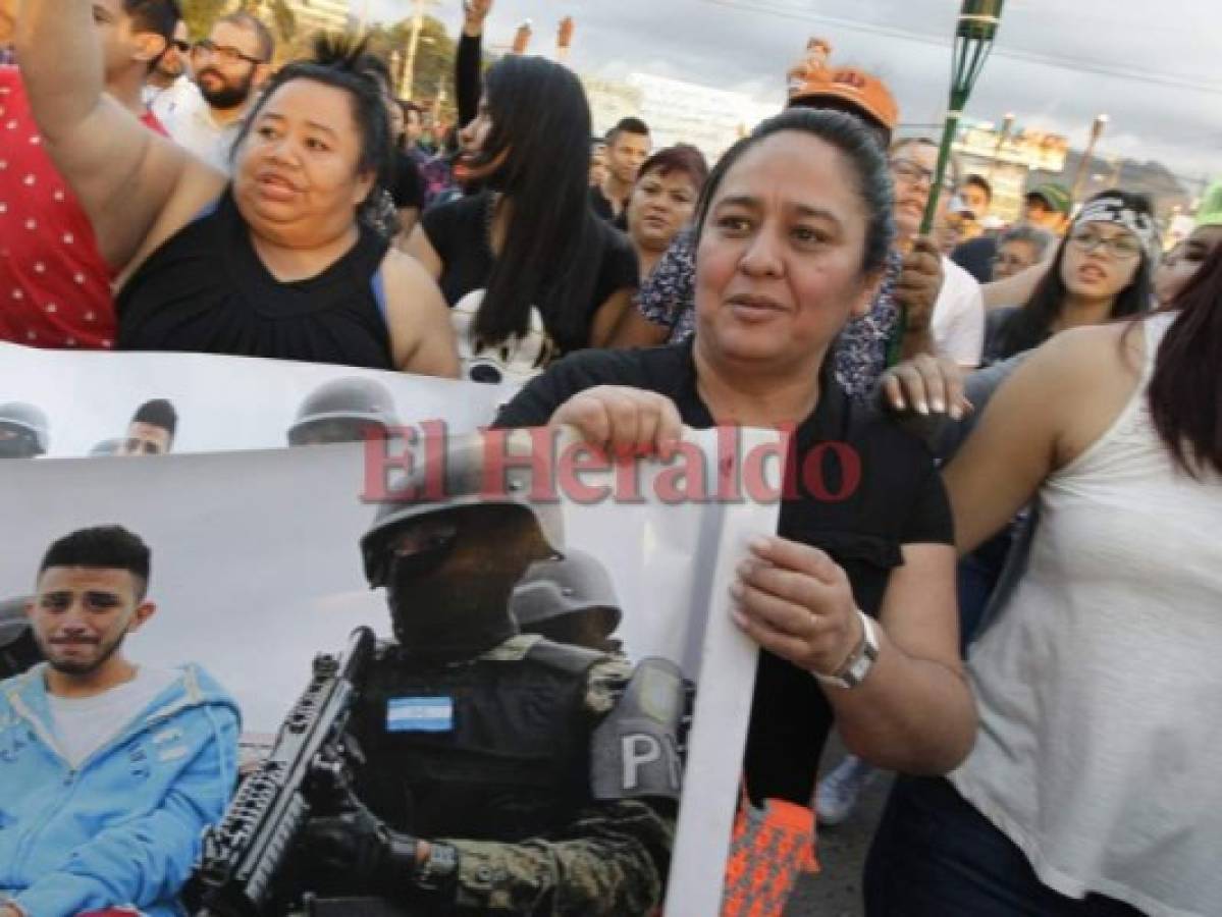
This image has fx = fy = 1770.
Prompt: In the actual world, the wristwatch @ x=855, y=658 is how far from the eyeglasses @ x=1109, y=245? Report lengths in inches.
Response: Approximately 71 inches

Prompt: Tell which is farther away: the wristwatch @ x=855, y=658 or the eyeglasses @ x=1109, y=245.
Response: The eyeglasses

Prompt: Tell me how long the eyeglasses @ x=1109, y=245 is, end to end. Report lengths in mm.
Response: Approximately 126 millimeters

